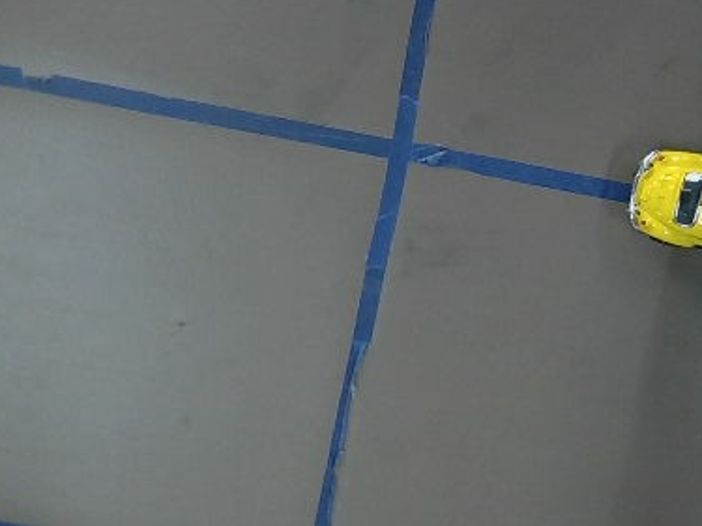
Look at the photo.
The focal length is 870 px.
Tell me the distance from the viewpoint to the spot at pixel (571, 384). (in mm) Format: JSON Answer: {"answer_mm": 456}
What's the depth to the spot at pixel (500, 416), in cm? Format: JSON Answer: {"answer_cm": 46.1}
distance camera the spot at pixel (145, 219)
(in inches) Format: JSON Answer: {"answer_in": 17.9}
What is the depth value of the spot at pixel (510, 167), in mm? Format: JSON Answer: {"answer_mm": 440}
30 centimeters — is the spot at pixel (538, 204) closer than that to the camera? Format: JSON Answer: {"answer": false}
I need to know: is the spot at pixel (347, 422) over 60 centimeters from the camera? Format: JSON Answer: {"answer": false}
